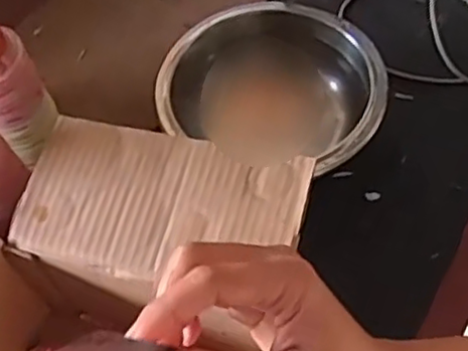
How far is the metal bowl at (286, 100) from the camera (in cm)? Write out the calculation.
Edges: (153, 90), (389, 88)
True span ≈ 24.1 cm
Span in pixels = sqrt((389 - 153)^2 + (90 - 88)^2) = 236 px
Focal length ≈ 690 px
Depth = focal length * true span / span in pixels = 690 * 24.1 / 236 = 70.5 cm
